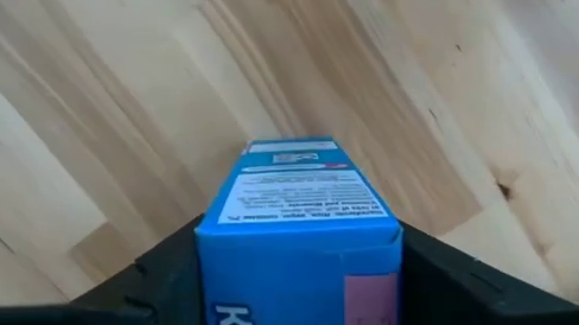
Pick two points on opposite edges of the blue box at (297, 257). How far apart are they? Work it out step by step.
Real size ≈ 4.1 cm
Edge pixels: (201, 257), (400, 257)
Apparent size = 400 − 201 = 199 px
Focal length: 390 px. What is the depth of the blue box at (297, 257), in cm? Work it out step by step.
Distance from the camera = focal length × real size ÷ apparent size = 390 × 4.1 ÷ 199 = 8.0 cm
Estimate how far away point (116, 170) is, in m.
0.203
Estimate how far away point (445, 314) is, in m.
0.071
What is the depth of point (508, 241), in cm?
21.0
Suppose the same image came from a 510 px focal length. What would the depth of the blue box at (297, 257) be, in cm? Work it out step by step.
Distance from the camera = focal length × real size ÷ apparent size = 510 × 4.1 ÷ 199 = 10.5 cm
